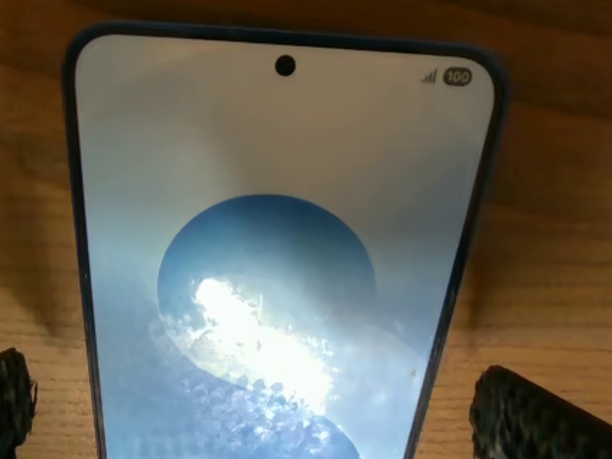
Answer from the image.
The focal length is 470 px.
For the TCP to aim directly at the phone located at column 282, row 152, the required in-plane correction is 0.6 cm to the right and 4.8 cm up.
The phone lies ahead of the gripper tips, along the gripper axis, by 1.1 cm.
